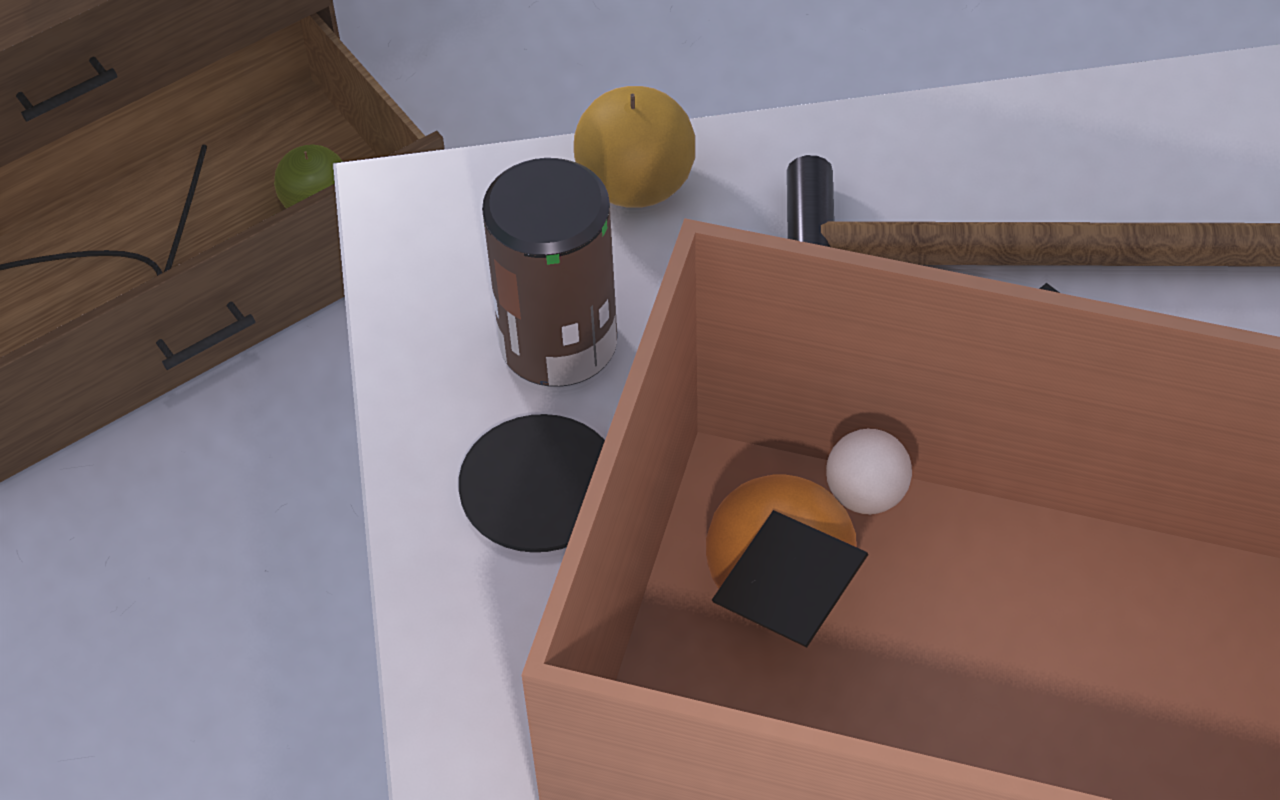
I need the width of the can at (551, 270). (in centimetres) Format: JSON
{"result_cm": 6.4}
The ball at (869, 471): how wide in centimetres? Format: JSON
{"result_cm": 4.2}
